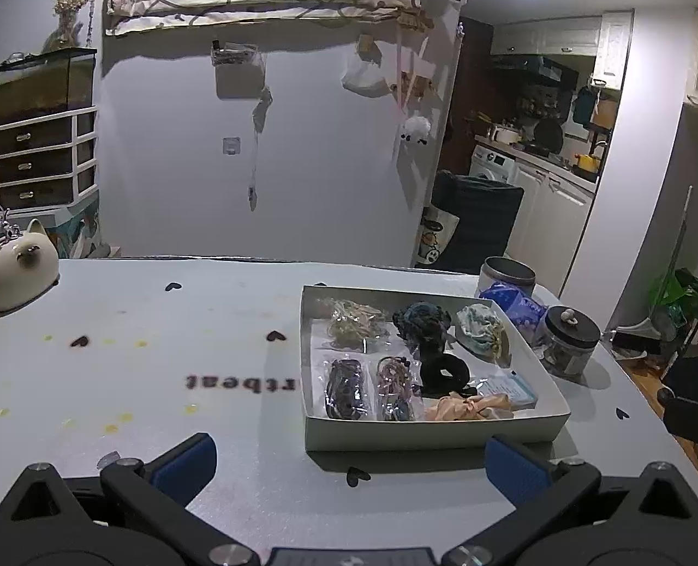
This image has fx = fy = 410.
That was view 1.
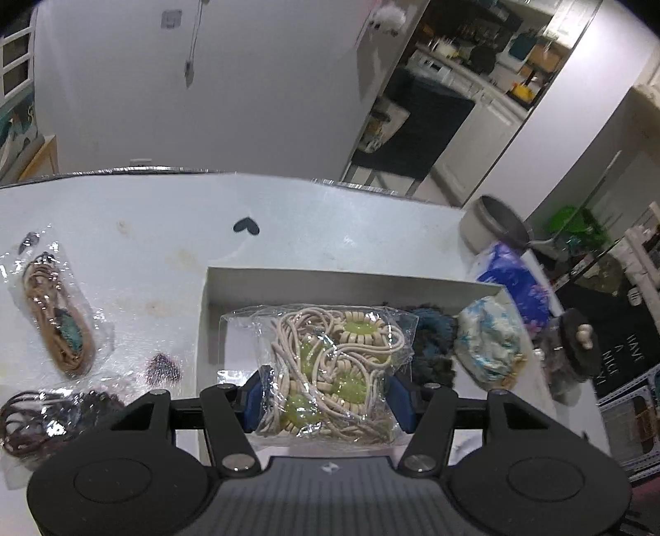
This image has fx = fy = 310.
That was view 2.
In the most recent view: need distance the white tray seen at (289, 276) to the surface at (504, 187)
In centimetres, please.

Best guess: 179.3 cm.

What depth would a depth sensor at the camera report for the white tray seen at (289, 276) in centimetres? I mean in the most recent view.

Around 23.9 cm.

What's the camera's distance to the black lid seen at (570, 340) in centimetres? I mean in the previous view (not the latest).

I'd estimate 54.6 cm.

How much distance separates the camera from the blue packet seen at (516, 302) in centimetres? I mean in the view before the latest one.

65.4 cm, roughly.

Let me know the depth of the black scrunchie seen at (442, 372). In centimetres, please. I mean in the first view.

49.6 cm.

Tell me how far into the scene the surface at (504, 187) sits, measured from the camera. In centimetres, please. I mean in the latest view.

Maybe 152.0 cm.

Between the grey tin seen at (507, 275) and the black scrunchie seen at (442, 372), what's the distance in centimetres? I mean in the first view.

That's roughly 32.6 cm.

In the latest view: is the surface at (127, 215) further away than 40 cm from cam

No

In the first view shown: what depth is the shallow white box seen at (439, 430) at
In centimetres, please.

Looks like 39.2 cm.

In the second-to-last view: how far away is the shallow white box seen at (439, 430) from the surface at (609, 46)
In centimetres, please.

Around 237.4 cm, point to point.

